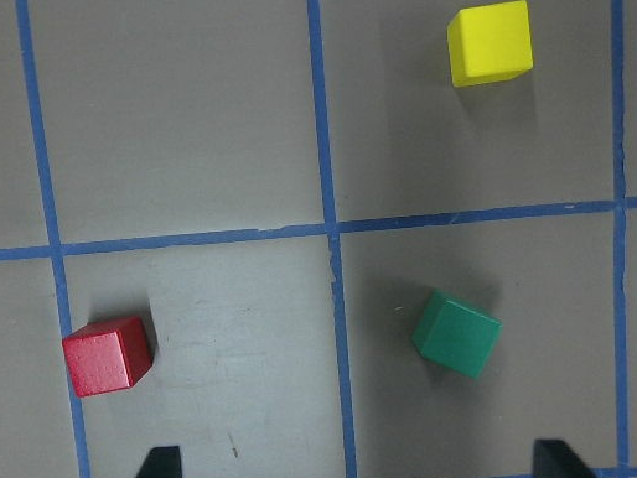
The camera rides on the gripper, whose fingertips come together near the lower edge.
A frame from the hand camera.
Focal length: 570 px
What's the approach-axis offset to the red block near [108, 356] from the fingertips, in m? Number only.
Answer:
0.287
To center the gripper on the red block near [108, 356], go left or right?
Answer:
left
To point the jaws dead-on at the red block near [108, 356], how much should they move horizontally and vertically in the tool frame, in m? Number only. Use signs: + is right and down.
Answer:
(-0.172, 0.059)
